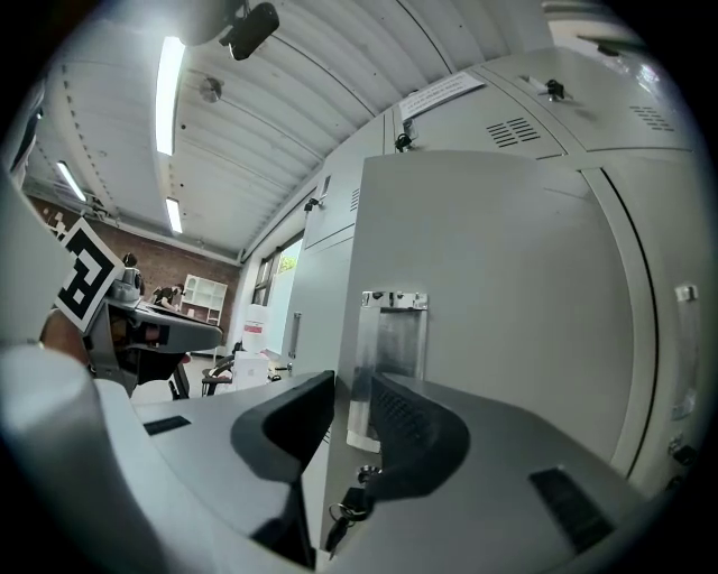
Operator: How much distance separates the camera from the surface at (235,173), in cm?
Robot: About 158.9cm
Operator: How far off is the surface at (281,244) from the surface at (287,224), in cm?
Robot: About 74.2cm
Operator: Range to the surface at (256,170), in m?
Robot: About 1.614m
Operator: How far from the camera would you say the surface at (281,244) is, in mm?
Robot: About 2905mm
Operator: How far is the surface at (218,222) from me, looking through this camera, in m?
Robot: About 2.552m
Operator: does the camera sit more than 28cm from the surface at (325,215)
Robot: Yes
